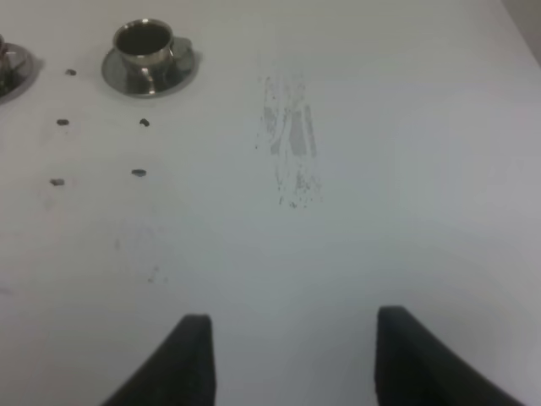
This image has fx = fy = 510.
### Is the surface at [418, 289] located more distant from the camera compared to the surface at [165, 136]? (yes/no)
No

### Distance from camera: which is greater, the surface at [46, 245] or the surface at [31, 36]?
The surface at [31, 36]

### Between the surface at [434, 271] and the surface at [31, 36], how far is it?
49 cm

